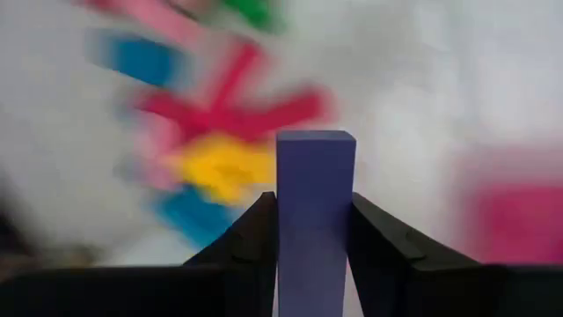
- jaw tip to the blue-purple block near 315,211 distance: 0.017 meters.
